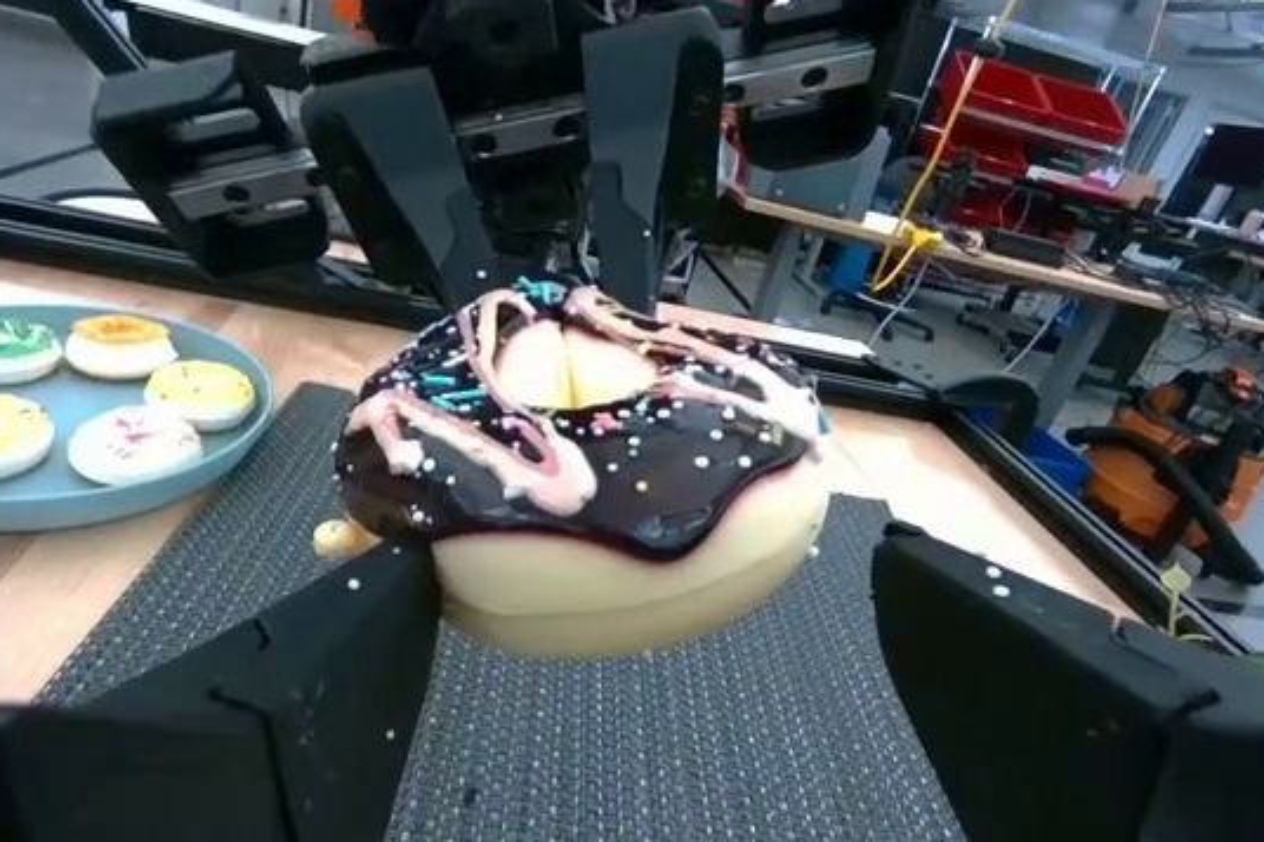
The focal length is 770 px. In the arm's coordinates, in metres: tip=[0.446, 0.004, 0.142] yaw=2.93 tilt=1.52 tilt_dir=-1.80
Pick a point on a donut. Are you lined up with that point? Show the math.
Donut: pixel (581, 442)
Going straight down, the gripper lands at: (655, 552)
Gap right in the image ≈ -0.014 m
Gap up in the image ≈ -0.002 m
Image right, in the arm's axes = (cos(yaw), sin(yaw)) = (cos(2.93), sin(2.93)) = (-0.978, 0.210)
Image up, in the arm's axes = (-sin(yaw), cos(yaw)) = (-0.210, -0.978)
Move = gap right · image right + gap up · image up = -0.014 · (-0.978, 0.210) + (-0.002) · (-0.210, -0.978) = (0.014, -0.001) m
New position = tip + move = (0.446, 0.004) + (0.014, -0.001) = (0.460, 0.003) m
Distance to move = √(0.014² + (-0.001)²) = 0.014 m
Lined up (within 0.02 m)? 0.014 < 0.02, so yes
